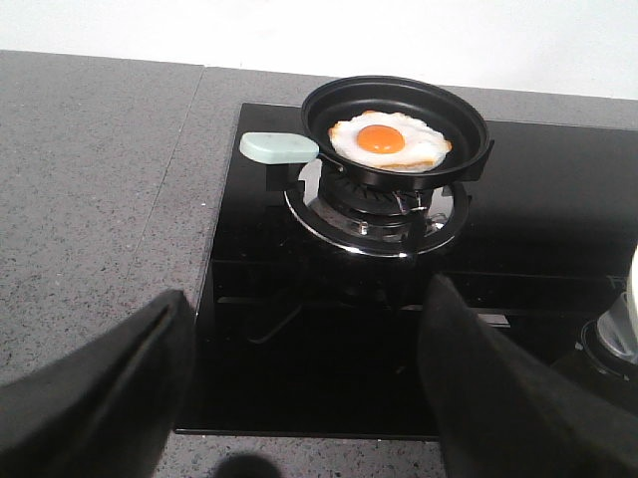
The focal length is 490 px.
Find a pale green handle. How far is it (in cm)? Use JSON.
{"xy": [269, 148], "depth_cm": 32.9}
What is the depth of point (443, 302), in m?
0.110
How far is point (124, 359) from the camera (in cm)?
8.2
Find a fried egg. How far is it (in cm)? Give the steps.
Position in the image: (393, 141)
Edges: (330, 128), (447, 152)
Span in pixels = √((447 - 330)² + (152 - 128)²) = 119 px
True span ≈ 10.5 cm
Depth = focal length × true span / span in pixels = 490 × 10.5 / 119 = 43.2 cm
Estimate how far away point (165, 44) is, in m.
0.654
